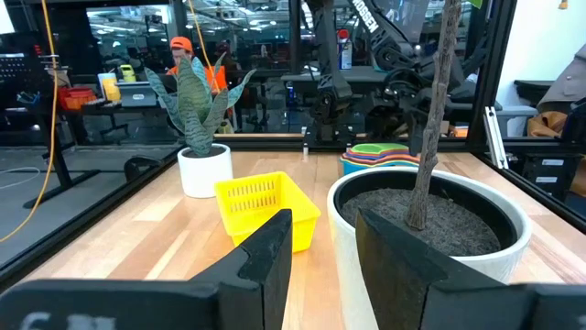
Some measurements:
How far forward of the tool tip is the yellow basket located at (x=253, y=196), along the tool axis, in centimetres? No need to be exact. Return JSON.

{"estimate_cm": 33}

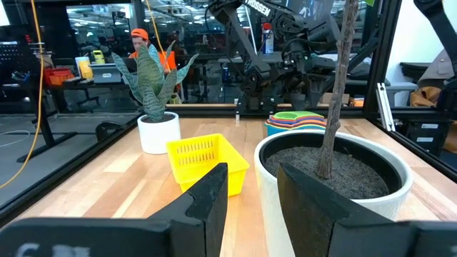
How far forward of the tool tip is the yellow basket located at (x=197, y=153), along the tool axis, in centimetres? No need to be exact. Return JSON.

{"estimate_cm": 33}

